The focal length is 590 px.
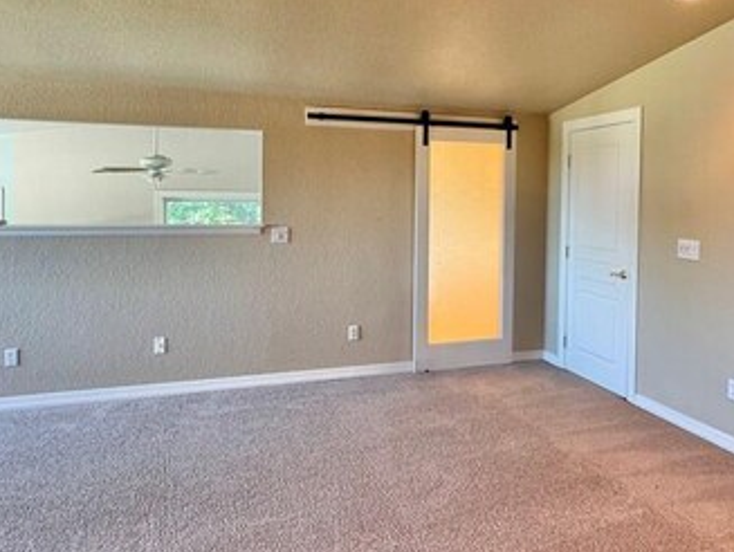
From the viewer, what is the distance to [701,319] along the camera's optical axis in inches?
146

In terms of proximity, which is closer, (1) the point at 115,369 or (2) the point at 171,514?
(2) the point at 171,514

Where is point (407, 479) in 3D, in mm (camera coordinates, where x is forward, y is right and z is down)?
(3318, 235, 1060)

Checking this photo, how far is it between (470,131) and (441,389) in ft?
7.24

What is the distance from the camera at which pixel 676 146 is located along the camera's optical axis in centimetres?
379

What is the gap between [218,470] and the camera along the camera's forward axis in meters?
3.49

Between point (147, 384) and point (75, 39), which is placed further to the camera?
point (147, 384)

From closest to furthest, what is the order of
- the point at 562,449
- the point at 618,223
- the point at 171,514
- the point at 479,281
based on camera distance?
the point at 171,514, the point at 562,449, the point at 618,223, the point at 479,281

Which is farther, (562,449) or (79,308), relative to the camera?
(79,308)

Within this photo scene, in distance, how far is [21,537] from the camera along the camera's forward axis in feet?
9.48

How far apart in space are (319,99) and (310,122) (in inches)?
7.6

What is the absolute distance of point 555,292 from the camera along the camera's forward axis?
5.36 meters

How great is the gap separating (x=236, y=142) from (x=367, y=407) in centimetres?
228

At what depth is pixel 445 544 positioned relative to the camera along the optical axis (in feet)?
8.91

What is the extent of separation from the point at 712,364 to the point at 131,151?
14.4ft

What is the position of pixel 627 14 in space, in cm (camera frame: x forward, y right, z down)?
(325, 155, -157)

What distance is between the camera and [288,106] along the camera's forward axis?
4.64 meters

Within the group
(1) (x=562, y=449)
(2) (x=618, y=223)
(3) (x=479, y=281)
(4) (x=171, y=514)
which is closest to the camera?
(4) (x=171, y=514)

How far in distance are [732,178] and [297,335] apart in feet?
11.0

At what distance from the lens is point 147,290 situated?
460cm

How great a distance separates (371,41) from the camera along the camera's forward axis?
3.61 meters

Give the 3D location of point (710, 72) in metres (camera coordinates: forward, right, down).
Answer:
(3.45, 2.17, -1.29)

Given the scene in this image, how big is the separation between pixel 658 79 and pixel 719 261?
4.41 ft
